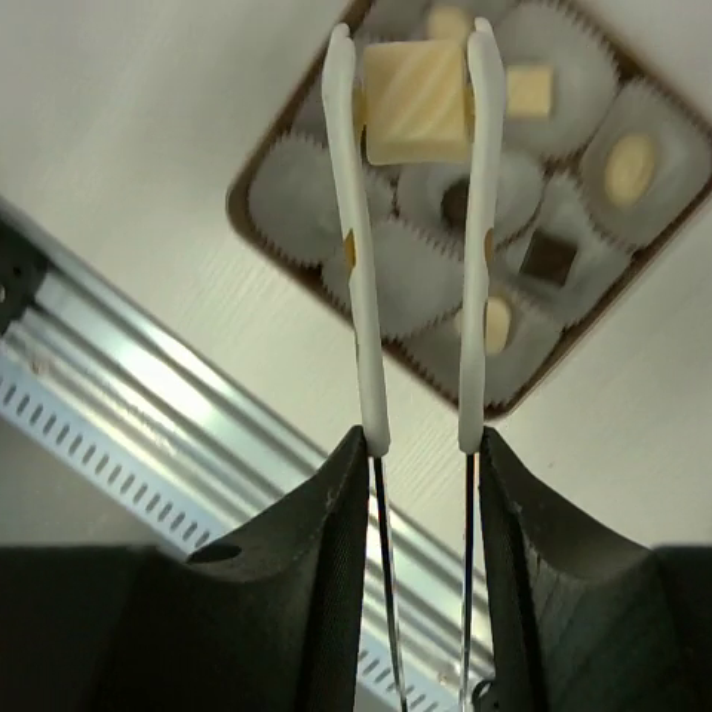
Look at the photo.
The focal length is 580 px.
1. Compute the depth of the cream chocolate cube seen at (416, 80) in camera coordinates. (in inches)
about 5.0 inches
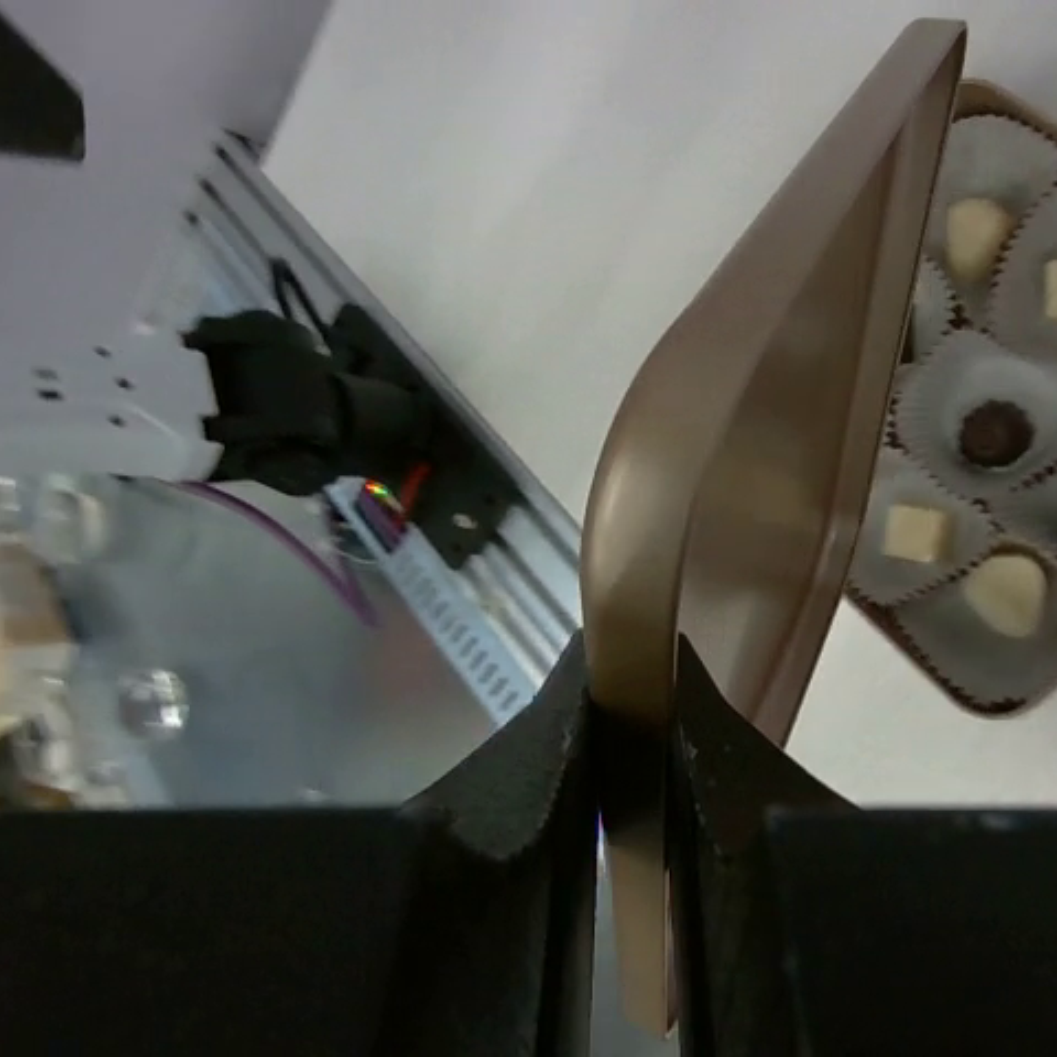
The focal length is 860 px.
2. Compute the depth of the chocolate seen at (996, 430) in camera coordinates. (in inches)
about 14.0 inches
